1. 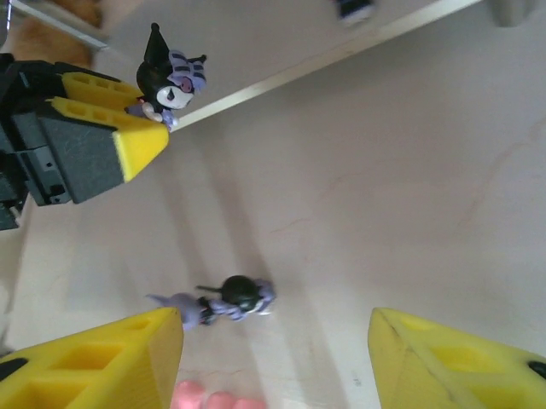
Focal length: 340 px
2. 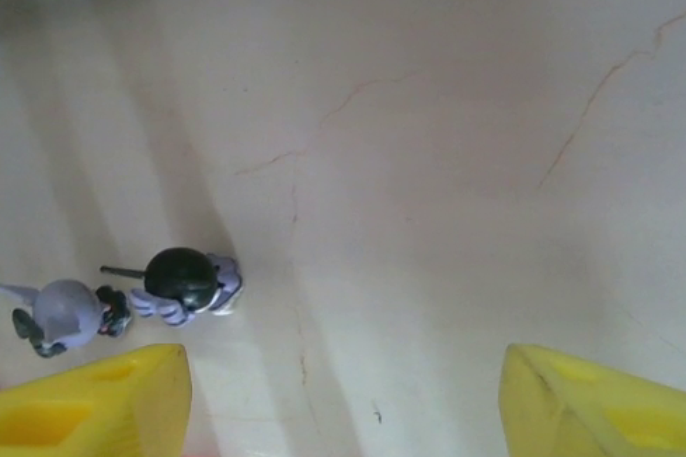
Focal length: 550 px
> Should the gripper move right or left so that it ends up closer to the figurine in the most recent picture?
Left.
